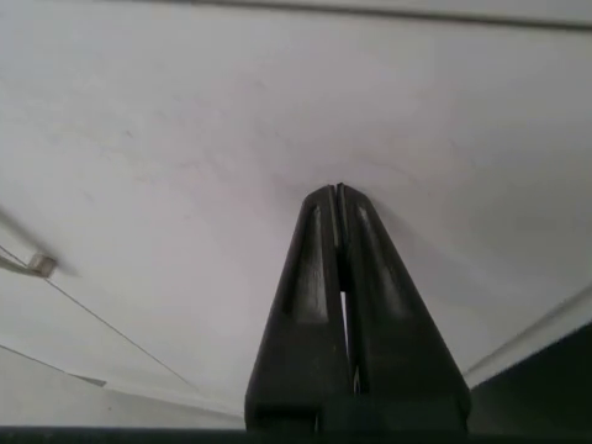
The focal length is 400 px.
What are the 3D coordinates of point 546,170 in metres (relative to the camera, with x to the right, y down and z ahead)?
(0.067, -0.014, 0.106)

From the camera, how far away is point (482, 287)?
0.525ft

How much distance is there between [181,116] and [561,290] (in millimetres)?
148

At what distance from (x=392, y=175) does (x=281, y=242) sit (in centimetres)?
6.1

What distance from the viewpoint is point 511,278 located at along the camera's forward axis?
0.150 metres

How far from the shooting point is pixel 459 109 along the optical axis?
9.8 centimetres

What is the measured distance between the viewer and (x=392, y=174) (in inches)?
4.77

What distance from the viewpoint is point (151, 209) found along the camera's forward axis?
0.167 meters

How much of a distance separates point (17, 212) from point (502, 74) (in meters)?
0.209

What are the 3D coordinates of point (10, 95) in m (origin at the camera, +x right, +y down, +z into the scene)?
(-0.089, -0.039, 0.128)

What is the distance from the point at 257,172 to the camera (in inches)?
5.25

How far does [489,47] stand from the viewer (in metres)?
0.084

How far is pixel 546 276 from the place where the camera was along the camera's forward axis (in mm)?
145

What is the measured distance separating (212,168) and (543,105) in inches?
3.80

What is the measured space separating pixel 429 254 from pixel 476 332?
7.1cm

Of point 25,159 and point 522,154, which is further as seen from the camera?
point 25,159

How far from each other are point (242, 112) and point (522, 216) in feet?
0.294

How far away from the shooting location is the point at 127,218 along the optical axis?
0.586ft

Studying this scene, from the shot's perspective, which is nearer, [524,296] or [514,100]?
[514,100]

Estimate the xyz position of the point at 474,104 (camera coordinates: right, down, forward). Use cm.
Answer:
(4.3, -2.8, 9.6)

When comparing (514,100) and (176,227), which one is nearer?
(514,100)
